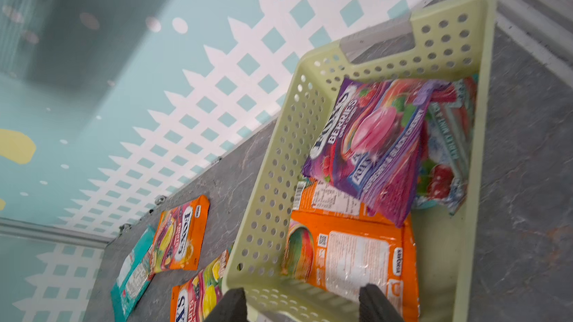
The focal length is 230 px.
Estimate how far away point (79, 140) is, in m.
0.49
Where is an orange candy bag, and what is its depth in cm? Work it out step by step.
Location: (349, 250)
Opposite edges: (289, 226), (416, 277)
Apparent span = sqrt((416 - 289)^2 + (277 - 226)^2) = 137 px
True span: about 14.8 cm
Depth = focal length * true span / apparent span = 230 * 14.8 / 137 = 24.8 cm
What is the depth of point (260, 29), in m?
0.37
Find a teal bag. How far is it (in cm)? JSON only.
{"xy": [135, 276], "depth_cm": 51.9}
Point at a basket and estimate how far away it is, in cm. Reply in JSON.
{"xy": [452, 56], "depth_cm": 23.5}
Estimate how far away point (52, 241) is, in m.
0.73
